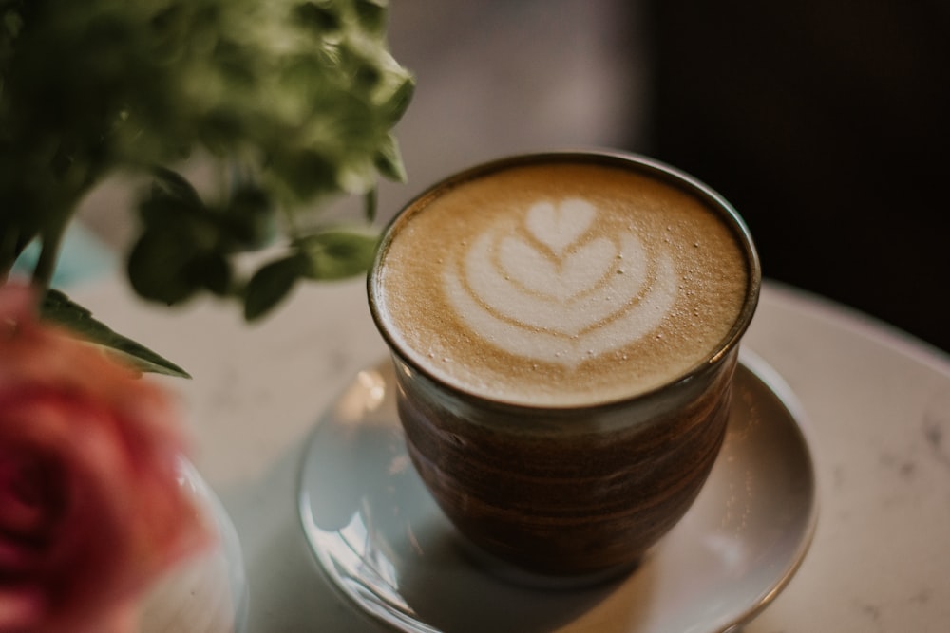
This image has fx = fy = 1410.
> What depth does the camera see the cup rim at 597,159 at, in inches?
14.5 in
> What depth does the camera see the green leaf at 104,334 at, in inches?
10.8 in
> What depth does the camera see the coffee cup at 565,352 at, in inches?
12.3 in
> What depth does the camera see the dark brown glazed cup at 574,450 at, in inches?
11.7 in
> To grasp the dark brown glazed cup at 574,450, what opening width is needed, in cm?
9.2 cm
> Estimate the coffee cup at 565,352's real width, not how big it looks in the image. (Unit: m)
0.081 m
